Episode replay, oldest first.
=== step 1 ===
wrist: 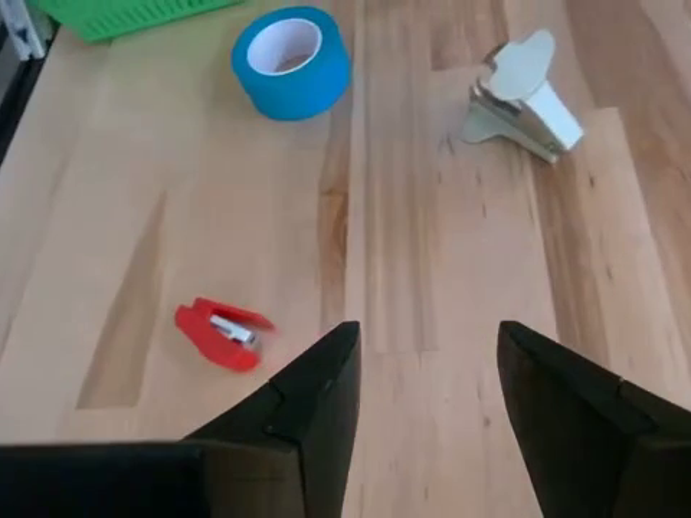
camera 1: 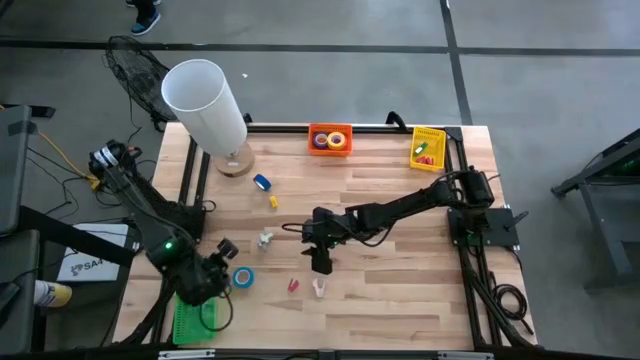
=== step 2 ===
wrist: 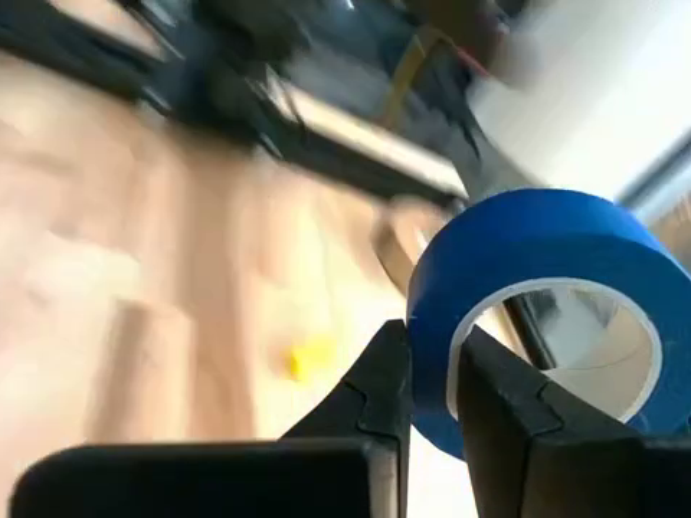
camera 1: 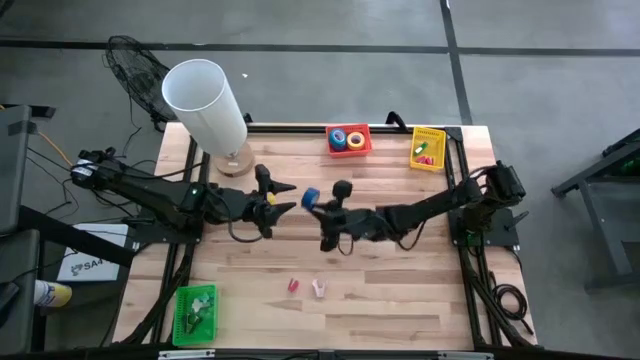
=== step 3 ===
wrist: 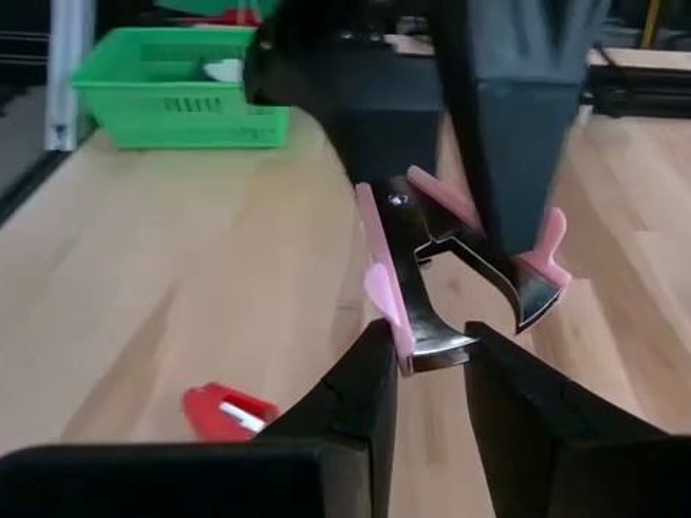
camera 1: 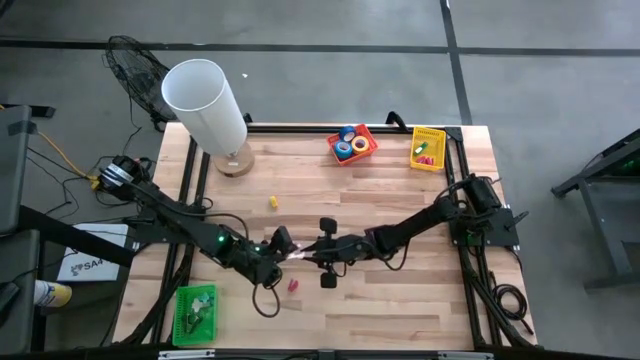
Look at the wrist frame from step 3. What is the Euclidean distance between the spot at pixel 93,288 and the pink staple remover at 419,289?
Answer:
around 0.226m
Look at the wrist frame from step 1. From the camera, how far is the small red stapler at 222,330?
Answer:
around 0.202m
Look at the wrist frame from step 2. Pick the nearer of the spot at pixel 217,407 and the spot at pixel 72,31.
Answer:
the spot at pixel 217,407
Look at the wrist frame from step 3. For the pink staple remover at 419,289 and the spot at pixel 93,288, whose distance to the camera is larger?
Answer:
the spot at pixel 93,288
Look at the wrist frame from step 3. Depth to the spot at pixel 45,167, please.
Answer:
around 0.360m
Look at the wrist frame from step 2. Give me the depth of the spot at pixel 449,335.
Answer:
around 0.092m
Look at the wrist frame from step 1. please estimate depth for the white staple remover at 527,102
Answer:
around 0.187m
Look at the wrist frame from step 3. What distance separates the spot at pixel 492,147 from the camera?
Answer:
around 0.090m
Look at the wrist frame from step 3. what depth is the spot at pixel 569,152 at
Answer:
around 0.371m
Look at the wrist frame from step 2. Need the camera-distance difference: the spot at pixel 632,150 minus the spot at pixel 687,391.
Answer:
around 0.263m
